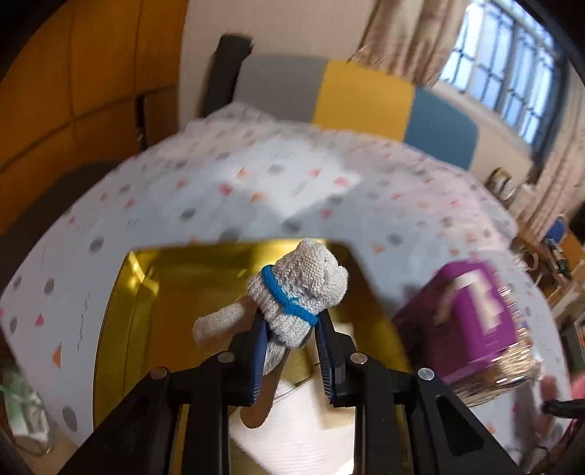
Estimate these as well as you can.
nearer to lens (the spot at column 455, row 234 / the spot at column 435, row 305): the spot at column 435, row 305
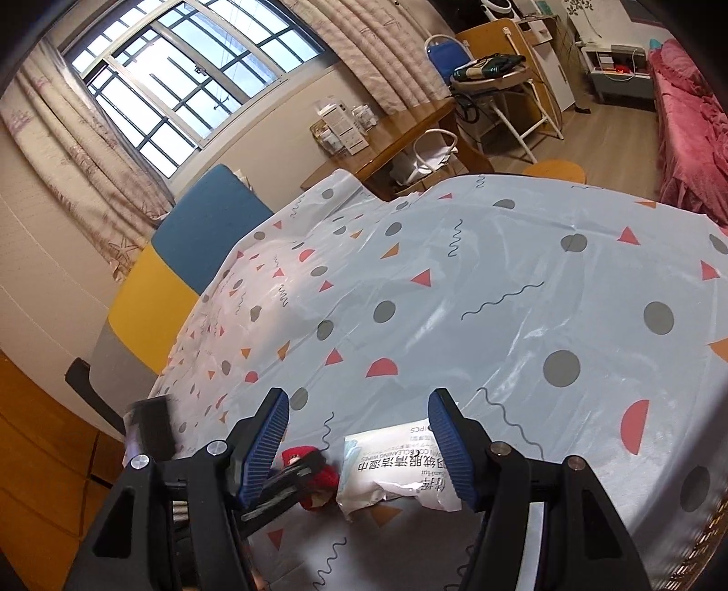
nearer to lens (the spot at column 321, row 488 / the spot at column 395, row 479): the spot at column 395, row 479
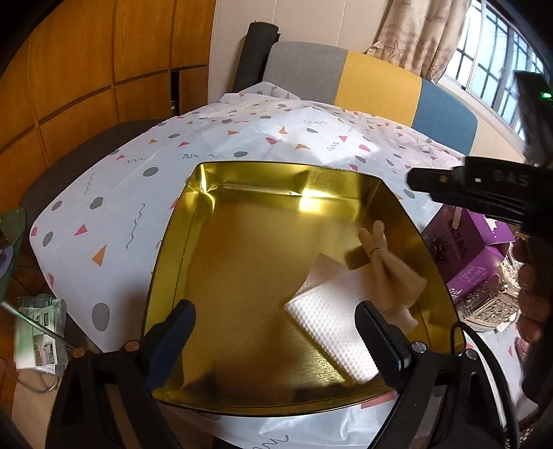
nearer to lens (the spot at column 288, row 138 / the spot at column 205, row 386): the spot at column 205, row 386
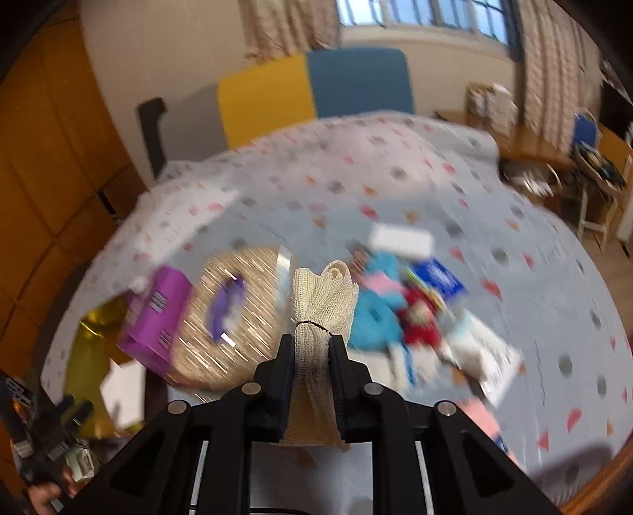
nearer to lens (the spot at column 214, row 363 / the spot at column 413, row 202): the spot at column 214, row 363
